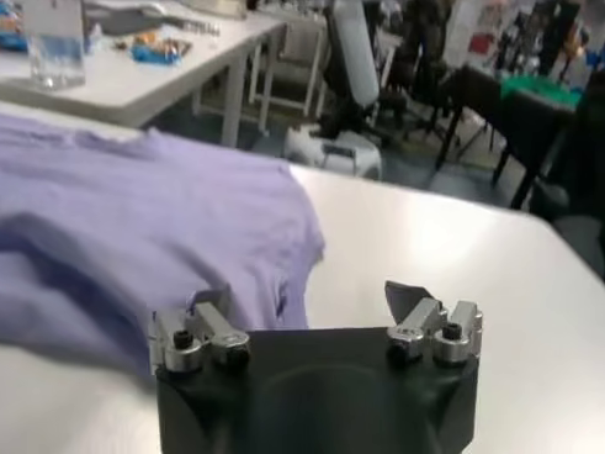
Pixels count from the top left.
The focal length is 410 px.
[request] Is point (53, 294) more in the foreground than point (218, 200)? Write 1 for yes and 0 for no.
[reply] 1
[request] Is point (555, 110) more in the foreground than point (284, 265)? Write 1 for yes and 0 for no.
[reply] 0
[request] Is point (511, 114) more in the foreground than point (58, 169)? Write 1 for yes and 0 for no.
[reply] 0
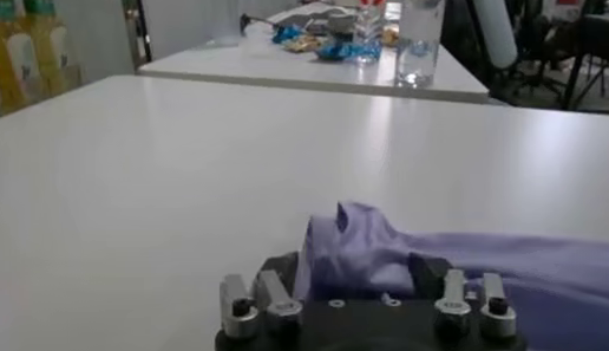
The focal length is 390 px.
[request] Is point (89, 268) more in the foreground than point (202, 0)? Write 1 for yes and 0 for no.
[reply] 1
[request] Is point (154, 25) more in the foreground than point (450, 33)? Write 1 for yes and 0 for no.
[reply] 1
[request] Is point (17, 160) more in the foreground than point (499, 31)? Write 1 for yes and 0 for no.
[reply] 1
